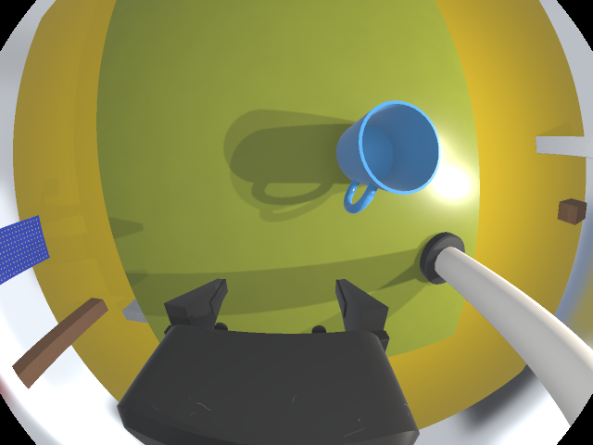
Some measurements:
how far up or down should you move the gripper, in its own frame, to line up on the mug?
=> Up: 9.7 cm.
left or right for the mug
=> Right.
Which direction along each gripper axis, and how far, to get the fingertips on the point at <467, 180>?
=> Right: 29.7 cm, up: 7.1 cm, forward: 17.5 cm.
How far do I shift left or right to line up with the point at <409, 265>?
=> Right: 19.3 cm.
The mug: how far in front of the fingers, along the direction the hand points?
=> 17.3 cm.
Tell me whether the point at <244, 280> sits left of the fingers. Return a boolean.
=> True
